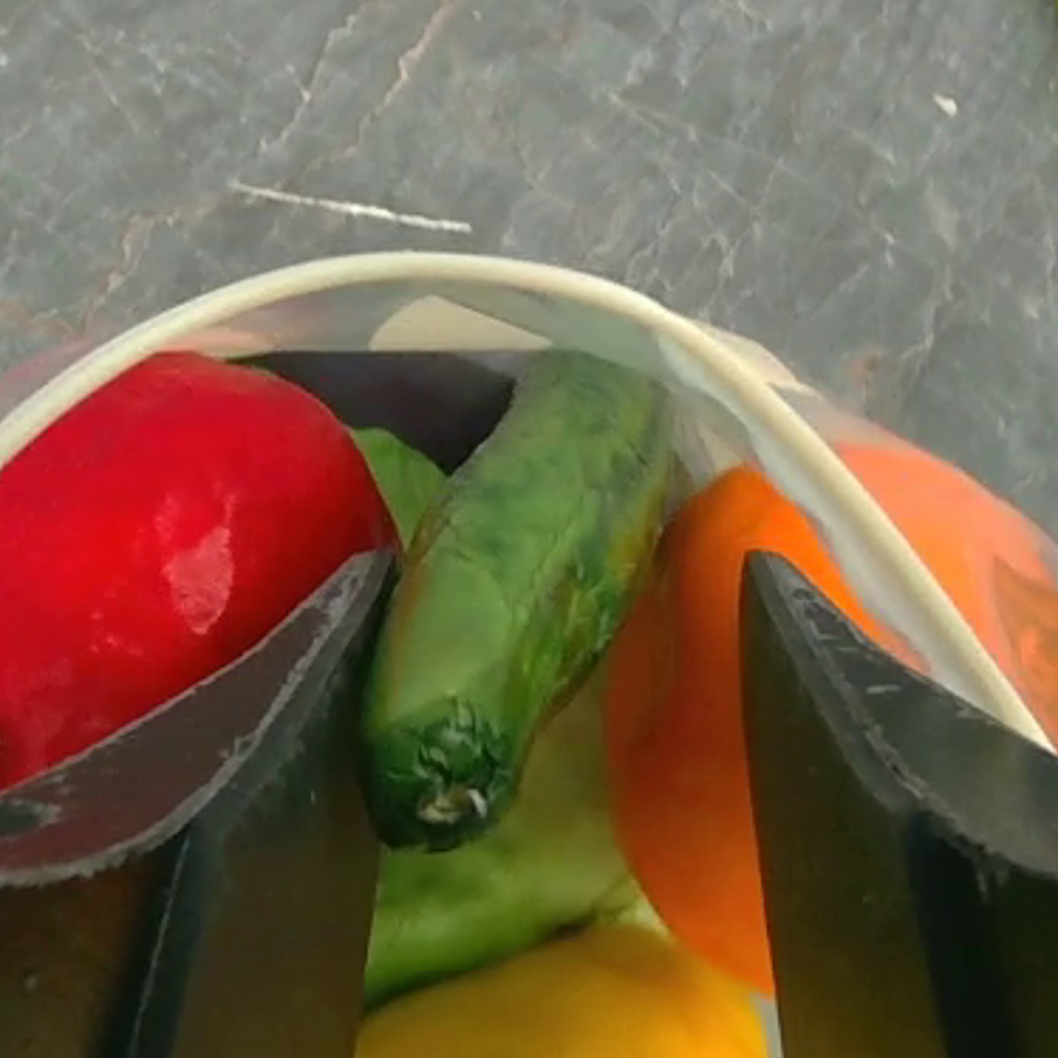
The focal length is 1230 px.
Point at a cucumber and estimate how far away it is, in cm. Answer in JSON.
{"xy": [538, 527], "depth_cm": 13.4}
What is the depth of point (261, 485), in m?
0.14
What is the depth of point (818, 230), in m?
0.41
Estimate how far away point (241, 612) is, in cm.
13.6
